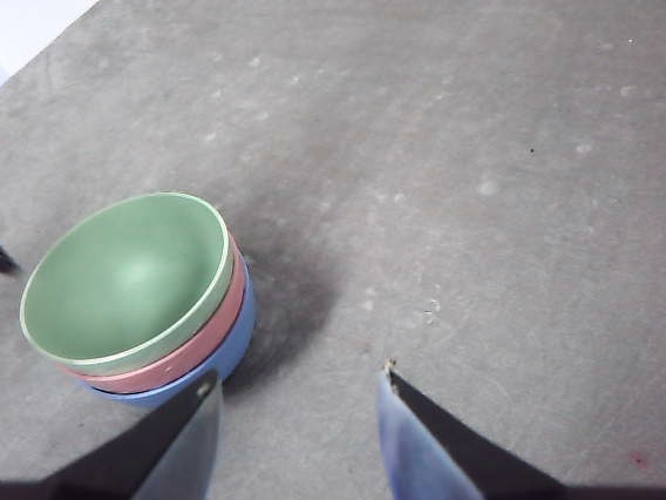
**Please say if the green bowl @ (126, 278) is on the left or right of the tool.**
Left

**Tell me the distance from the viewpoint to the green bowl @ (126, 278). Roughly is fine.**
About 44 centimetres

